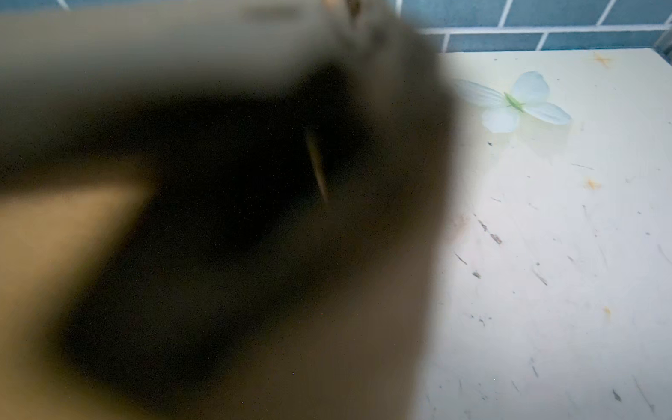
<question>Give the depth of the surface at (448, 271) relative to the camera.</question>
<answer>7.2 in</answer>
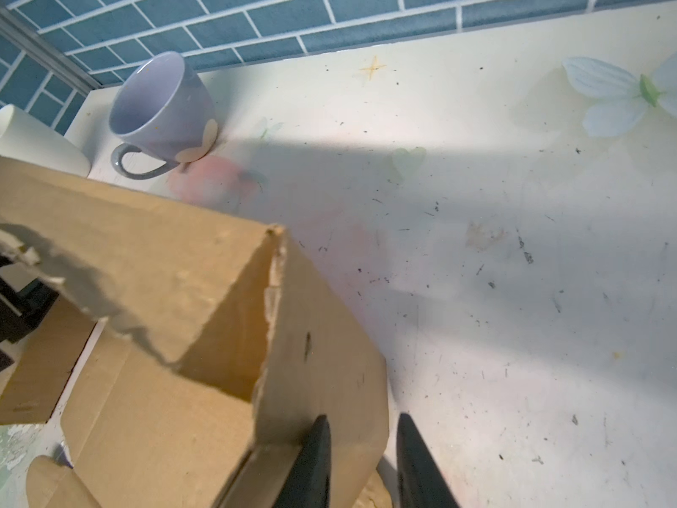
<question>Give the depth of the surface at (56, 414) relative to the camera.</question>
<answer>13.7 in</answer>
